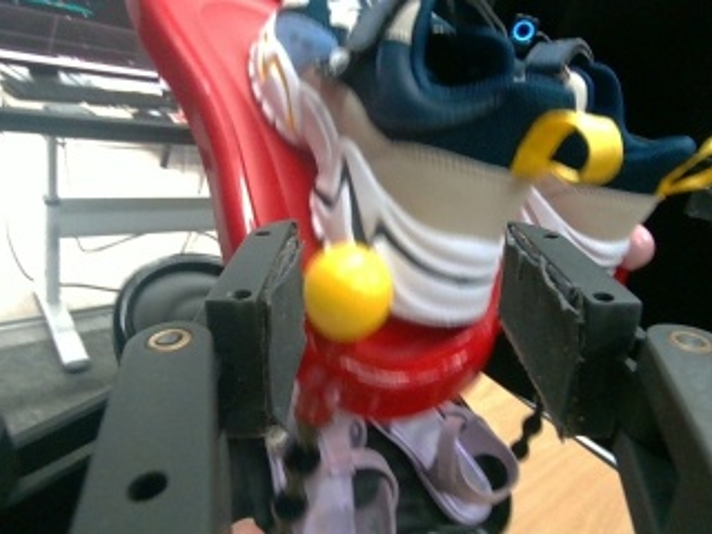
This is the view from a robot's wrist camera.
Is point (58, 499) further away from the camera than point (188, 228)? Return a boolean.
False
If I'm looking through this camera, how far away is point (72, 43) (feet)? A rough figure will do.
Roughly 5 feet from the viewpoint.
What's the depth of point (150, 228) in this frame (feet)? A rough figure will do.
I'd say 6 feet.
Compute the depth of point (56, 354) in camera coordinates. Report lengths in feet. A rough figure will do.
Around 5 feet.
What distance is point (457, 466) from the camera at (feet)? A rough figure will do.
The camera is 1 foot from point (457, 466).
